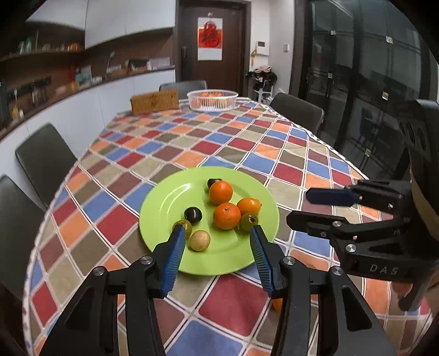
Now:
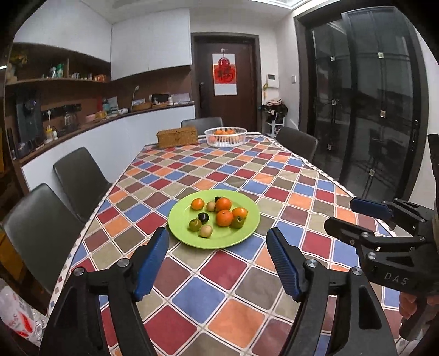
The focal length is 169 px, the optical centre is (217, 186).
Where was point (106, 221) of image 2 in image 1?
[61, 221]
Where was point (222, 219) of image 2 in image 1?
[223, 216]
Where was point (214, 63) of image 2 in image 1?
[200, 27]
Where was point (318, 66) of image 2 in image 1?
[315, 39]
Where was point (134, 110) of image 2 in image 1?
[109, 78]
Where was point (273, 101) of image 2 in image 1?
[261, 68]
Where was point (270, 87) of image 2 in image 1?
[259, 54]
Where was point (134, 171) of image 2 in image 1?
[101, 145]
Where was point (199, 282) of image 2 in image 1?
[201, 329]
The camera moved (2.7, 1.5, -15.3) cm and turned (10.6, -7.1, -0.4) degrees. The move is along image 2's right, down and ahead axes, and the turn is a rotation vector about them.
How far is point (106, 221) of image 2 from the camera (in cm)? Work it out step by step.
Same point in image 1: (61, 221)
Lens distortion: too large to triangulate
Depth ≈ 41.1 cm
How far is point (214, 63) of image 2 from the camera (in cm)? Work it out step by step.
Same point in image 1: (200, 27)
Lens distortion: too large to triangulate
Depth ≈ 197.9 cm
